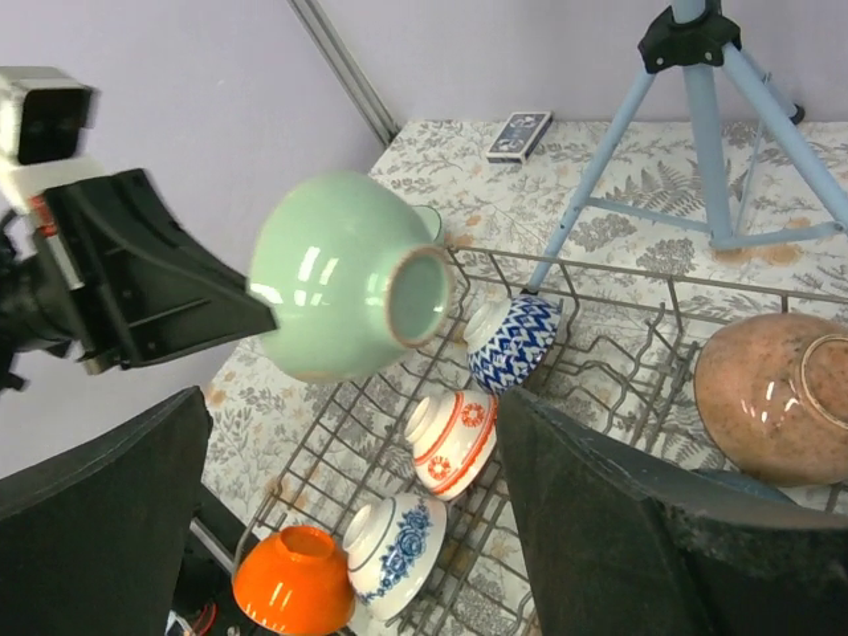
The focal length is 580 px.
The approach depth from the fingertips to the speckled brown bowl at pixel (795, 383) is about 5.0in.
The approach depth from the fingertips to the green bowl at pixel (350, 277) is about 4.2in.
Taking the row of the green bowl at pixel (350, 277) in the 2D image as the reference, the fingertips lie below it.
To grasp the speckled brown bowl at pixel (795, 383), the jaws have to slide right.
